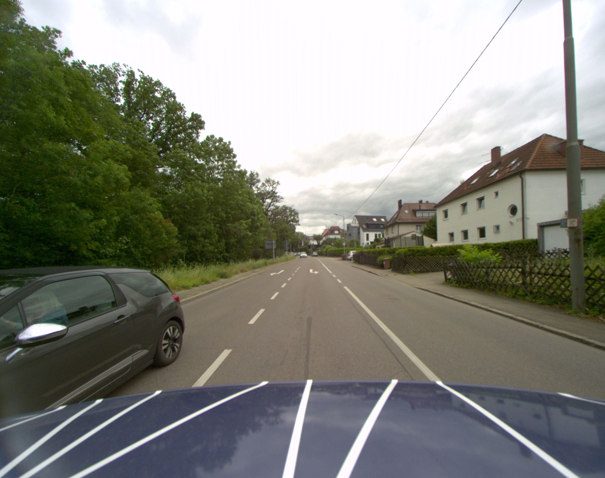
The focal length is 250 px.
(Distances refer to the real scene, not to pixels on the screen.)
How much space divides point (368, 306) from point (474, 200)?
23.4m

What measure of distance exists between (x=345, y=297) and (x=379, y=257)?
1379 cm

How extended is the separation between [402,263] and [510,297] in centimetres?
912

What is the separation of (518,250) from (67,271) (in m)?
24.8

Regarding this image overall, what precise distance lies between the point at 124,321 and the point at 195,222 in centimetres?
2295

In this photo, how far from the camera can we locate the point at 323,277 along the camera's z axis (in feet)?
53.0

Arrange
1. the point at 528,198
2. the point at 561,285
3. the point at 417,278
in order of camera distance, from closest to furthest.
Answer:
the point at 561,285 < the point at 417,278 < the point at 528,198

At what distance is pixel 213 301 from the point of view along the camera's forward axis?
9.31m

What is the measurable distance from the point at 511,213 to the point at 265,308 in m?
22.3

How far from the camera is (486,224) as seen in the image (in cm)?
2260

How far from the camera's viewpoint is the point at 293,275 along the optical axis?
18558mm

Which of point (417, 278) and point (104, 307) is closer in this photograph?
point (104, 307)

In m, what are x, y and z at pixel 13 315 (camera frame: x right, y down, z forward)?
(-2.22, 0.59, 1.98)

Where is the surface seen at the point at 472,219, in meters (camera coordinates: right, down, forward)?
(16.98, -1.93, 24.64)

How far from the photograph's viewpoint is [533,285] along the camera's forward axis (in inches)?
289

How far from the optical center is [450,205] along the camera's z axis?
2873 centimetres

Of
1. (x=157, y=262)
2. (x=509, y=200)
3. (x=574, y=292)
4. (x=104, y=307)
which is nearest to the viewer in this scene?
(x=104, y=307)

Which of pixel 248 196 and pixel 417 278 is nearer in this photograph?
pixel 417 278

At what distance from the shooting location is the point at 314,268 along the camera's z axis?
24533mm

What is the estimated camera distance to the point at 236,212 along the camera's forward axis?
2774cm

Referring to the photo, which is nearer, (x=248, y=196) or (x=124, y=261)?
(x=124, y=261)

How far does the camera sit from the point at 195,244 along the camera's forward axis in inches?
922

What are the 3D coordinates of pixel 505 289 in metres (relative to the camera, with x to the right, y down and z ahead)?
(6.19, 1.55, 7.39)
